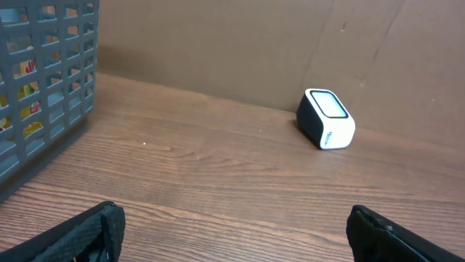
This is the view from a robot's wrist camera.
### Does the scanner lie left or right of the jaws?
right

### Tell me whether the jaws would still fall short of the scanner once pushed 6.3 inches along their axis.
yep

